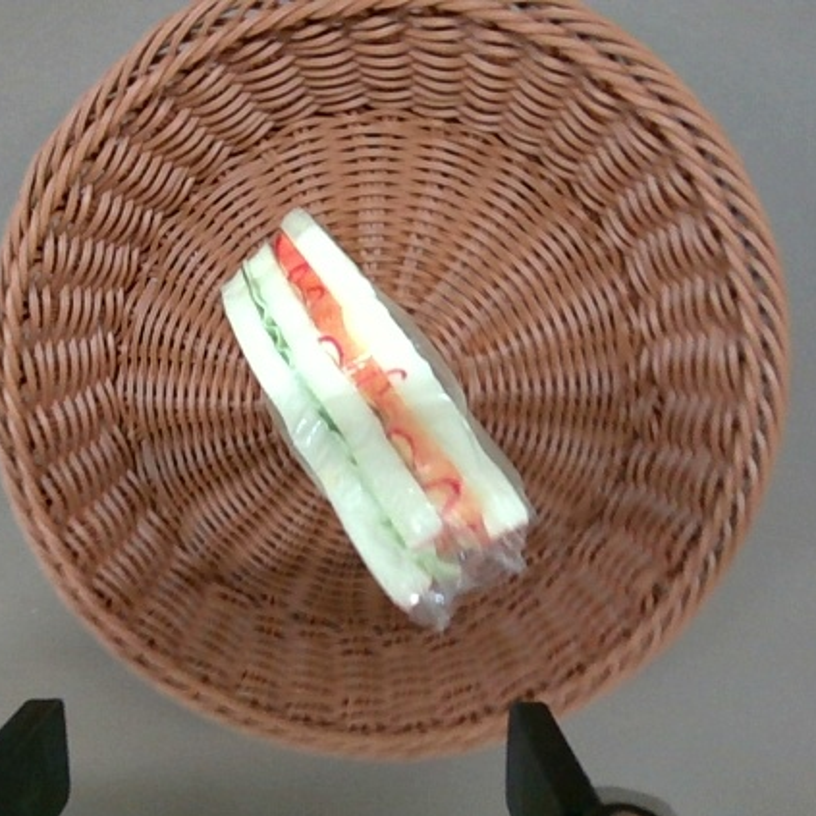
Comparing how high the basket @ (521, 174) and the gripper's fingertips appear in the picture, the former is higher.
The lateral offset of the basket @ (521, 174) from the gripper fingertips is 0.080 m to the right.
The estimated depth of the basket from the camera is 0.290 m.
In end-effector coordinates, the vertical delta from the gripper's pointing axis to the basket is 0.145 m up.
